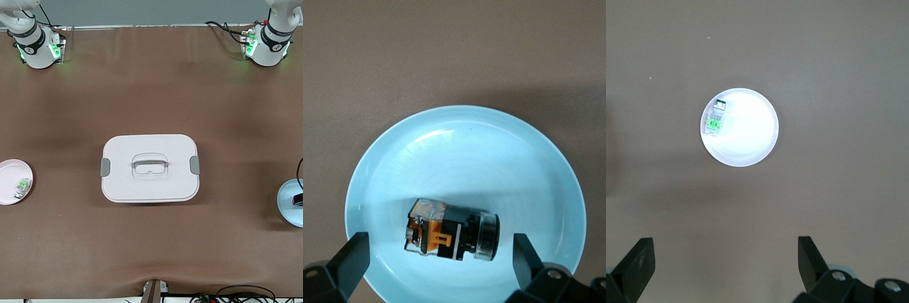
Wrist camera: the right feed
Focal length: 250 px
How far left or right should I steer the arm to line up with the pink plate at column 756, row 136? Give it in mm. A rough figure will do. Roughly 49 millimetres right for the pink plate at column 756, row 136.
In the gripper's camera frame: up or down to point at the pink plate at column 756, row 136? Shift up, then it points at the pink plate at column 756, row 136.
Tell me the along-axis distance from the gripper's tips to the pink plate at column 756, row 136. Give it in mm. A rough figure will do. Close to 435 millimetres.
